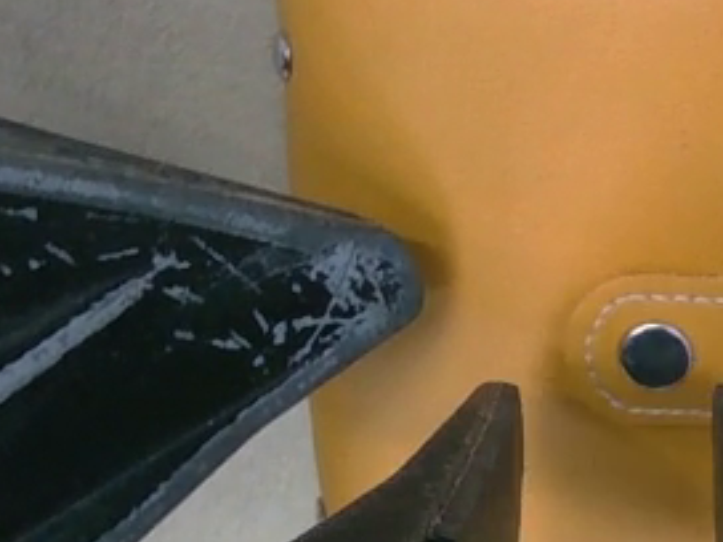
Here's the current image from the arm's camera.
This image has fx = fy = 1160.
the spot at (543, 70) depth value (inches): 5.8
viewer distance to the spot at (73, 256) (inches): 5.2
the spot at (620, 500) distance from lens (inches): 6.4
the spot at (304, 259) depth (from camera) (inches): 5.7
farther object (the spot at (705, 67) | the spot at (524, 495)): spot at (524, 495)
